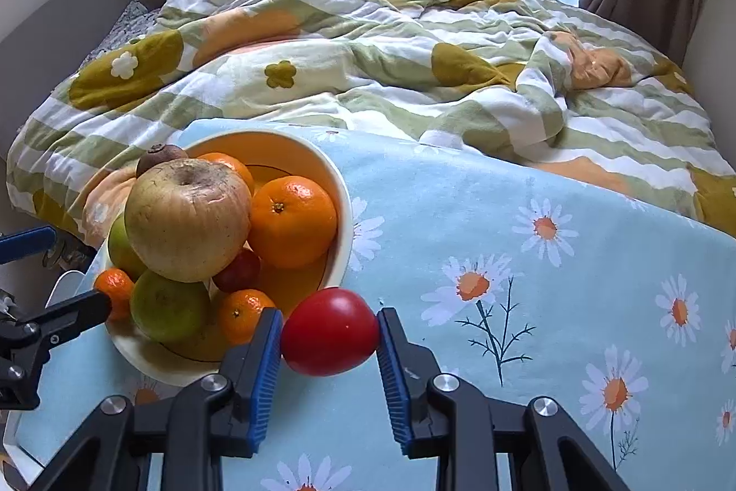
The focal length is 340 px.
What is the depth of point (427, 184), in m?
0.250
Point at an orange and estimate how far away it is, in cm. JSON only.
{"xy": [292, 213], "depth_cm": 19.6}
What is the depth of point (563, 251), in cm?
20.0
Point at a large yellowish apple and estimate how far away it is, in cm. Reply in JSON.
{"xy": [188, 211], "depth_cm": 15.1}
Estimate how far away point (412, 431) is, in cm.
6.4
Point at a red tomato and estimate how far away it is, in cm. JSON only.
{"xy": [332, 330], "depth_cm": 10.6}
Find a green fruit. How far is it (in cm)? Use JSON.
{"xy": [170, 311], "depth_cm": 18.3}
